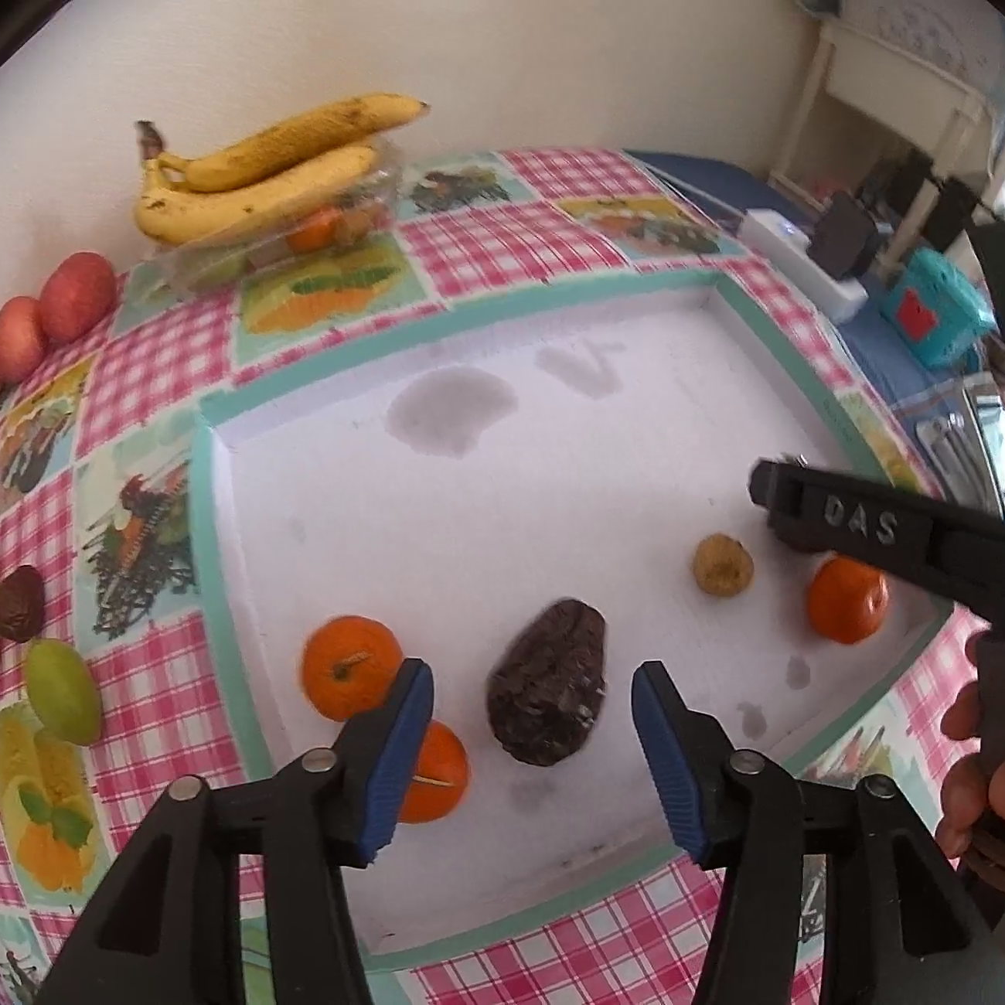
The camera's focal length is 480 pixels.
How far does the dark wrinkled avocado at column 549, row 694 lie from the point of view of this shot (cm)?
13.6 cm
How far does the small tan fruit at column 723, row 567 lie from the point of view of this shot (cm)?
17.1 cm
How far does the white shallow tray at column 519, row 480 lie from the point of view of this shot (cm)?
20.0 cm
